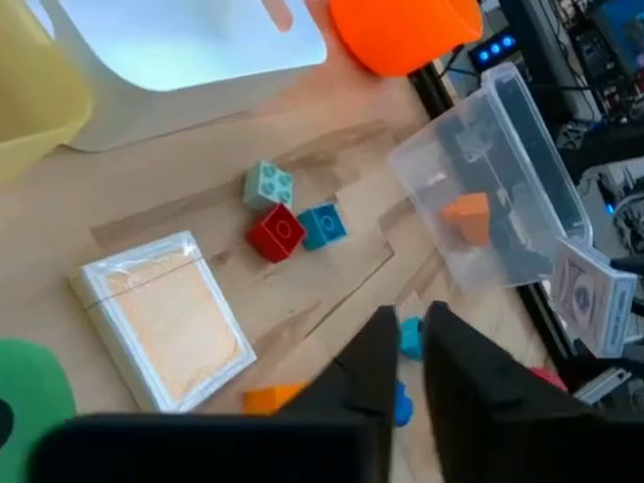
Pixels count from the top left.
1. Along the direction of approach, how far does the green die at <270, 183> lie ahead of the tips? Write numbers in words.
twenty-three centimetres
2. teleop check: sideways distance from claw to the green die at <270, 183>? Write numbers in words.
eight centimetres left
